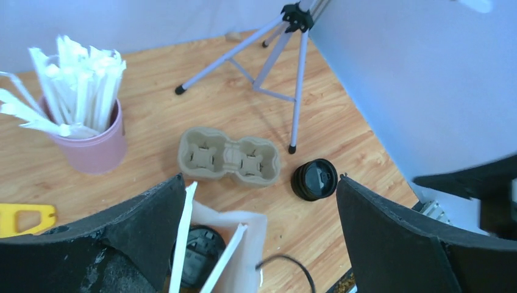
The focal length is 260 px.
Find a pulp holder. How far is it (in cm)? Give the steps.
Position in the image: (214, 157)
Endpoints: (178, 150), (280, 163)
Span in pixels = sqrt((280 - 178)^2 + (163 - 150)^2) = 103 px
True span: about 21.4 cm
Depth = focal length * true span / span in pixels = 260 * 21.4 / 103 = 54.0 cm
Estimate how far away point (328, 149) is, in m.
0.745
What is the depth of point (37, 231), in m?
0.426
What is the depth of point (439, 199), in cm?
82.1
